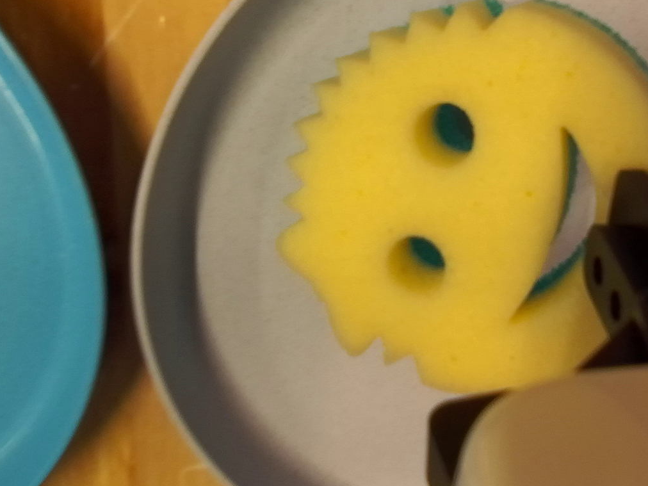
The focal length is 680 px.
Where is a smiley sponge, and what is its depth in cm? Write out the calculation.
Position in the image: (431, 202)
Edge pixels: (396, 359), (546, 1)
Apparent size = √((546 − 396)² + (359 − 1)²) = 388 px
Physical size ≈ 9.8 cm
Depth = focal length × physical size / apparent size = 680 × 9.8 / 388 = 17.2 cm
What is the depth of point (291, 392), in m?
0.25
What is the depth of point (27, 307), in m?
0.22
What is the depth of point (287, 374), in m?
0.24
